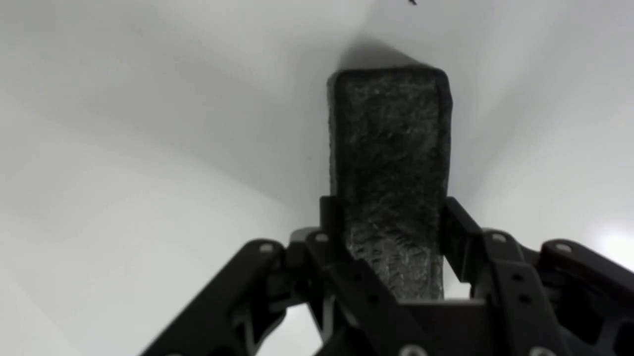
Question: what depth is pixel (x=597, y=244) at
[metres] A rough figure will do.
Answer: 0.18 metres from the camera.

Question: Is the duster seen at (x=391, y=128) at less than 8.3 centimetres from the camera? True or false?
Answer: False.

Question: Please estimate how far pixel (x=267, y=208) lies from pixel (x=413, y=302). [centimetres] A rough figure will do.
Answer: About 11 centimetres apart.

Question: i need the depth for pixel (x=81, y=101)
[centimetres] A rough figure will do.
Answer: Around 19 centimetres.

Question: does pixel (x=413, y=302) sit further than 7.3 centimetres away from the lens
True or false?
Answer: True.

